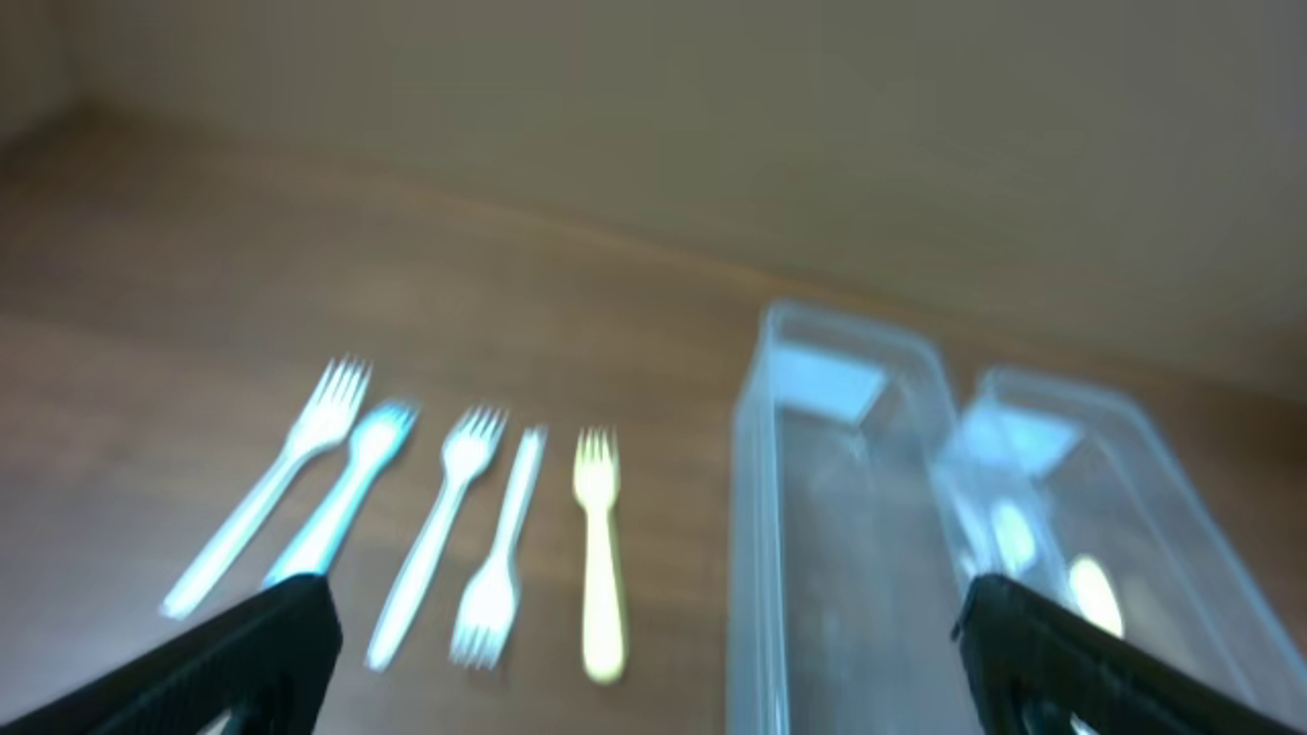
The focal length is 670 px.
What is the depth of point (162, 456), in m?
0.388
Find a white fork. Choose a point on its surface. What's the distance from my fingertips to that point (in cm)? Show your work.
Where the fingertips would meet: at (648, 604), depth ≈ 9.5 cm
White fork: at (319, 429), depth ≈ 42.5 cm
Forward = object depth - fingertip depth = 42.5 - 9.5 = 33.0 cm
Right of the fingertips ≈ -21.5 cm
Down from the fingertips ≈ 0.5 cm
Straight-line distance = √(forward² + right² + down²) = √(33.0² + (-21.5)² + 0.5²) = 39.4 cm
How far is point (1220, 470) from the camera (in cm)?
62.0
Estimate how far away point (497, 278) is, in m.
0.571
